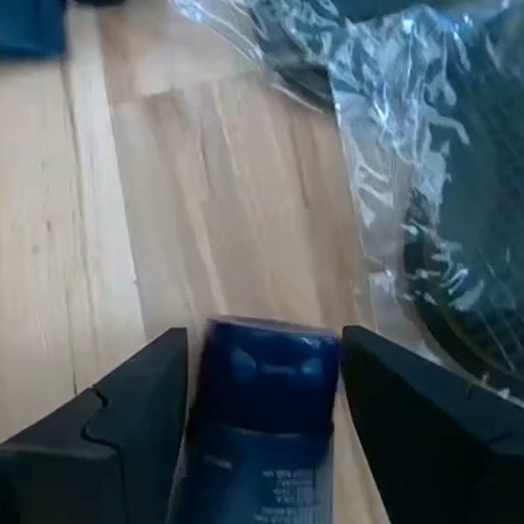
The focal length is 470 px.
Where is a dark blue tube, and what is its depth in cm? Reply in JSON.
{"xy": [262, 408], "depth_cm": 8.8}
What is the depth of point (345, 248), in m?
0.117
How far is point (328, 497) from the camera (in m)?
0.093
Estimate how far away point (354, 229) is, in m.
0.118
